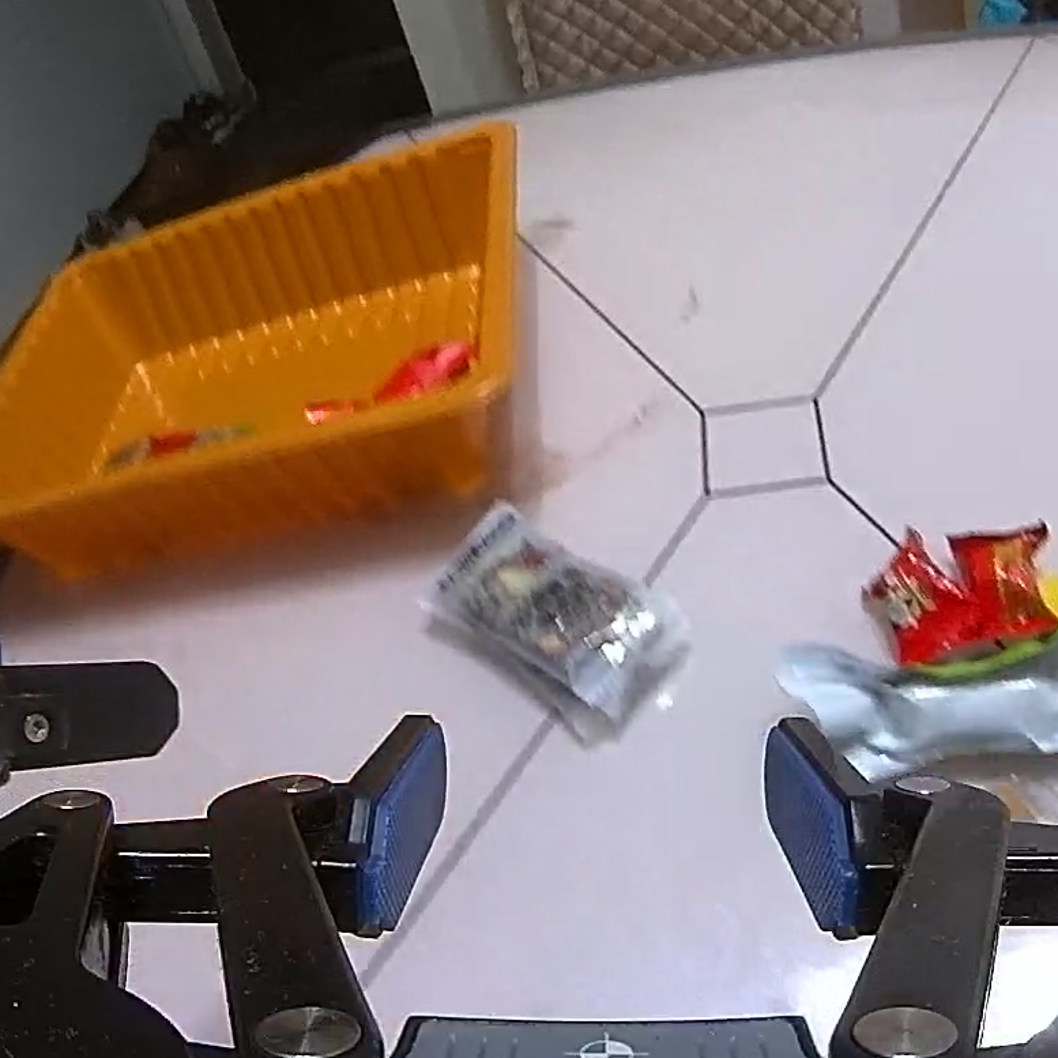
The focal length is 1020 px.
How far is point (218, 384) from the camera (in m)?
0.50
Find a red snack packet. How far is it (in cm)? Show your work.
Location: (929, 613)
Edge pixels: (884, 621), (956, 583)
Size in pixels = √((956 - 884)² + (621 - 583)²) = 81 px
Real size ≈ 2.5 cm
Depth = focal length · real size / size in pixels = 1020 · 2.5 / 81 = 31.5 cm
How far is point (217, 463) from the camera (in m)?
0.35
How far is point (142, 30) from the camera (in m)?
2.65
